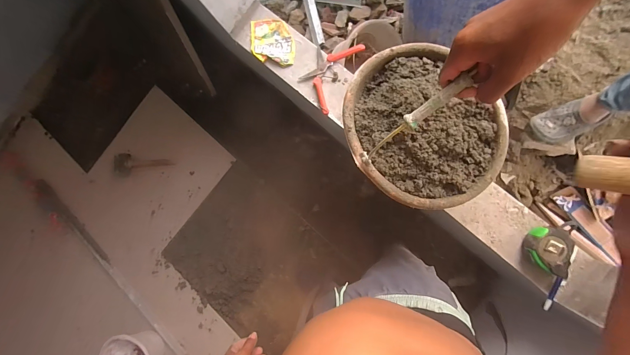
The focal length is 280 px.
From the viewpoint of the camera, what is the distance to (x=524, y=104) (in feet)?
3.018

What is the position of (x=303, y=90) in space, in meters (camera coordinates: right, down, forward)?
(-0.030, -0.229, 0.725)

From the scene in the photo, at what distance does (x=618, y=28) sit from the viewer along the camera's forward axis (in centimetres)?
88.1

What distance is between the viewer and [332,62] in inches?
27.59

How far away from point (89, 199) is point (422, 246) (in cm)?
154.8

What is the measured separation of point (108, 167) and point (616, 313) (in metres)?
1.701

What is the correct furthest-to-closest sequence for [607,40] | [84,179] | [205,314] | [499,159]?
1. [84,179]
2. [205,314]
3. [607,40]
4. [499,159]

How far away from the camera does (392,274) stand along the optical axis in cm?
52.4

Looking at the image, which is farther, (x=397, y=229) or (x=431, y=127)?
(x=397, y=229)

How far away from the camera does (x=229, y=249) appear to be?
1.242m

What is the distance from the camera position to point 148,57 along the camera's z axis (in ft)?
4.861

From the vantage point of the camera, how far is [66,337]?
1341mm

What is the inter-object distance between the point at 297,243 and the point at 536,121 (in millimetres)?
1001

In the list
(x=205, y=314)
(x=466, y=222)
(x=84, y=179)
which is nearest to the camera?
(x=466, y=222)

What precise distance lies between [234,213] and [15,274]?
104.3cm

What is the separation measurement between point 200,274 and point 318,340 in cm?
111.4

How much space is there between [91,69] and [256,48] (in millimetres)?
1254

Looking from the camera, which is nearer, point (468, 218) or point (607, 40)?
point (468, 218)

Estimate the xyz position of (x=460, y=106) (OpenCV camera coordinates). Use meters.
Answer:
(0.240, -0.117, 0.453)

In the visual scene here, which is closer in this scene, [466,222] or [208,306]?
[466,222]

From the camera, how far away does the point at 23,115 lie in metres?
1.442

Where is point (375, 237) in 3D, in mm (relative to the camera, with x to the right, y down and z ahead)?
(258, 254, 1179)

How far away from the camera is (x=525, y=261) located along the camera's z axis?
596 millimetres
